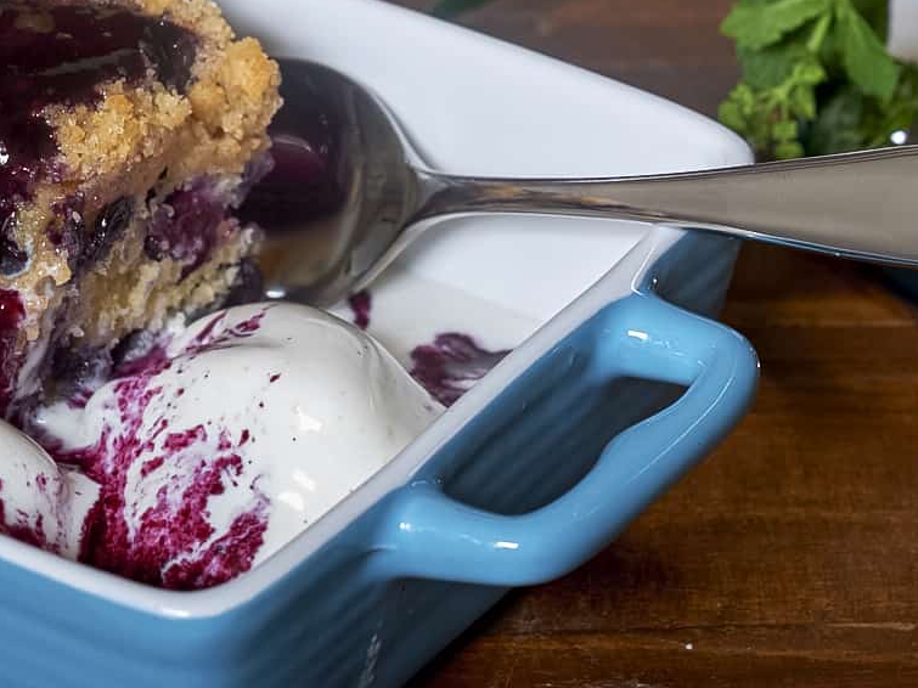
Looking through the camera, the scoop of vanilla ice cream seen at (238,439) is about 591mm away.
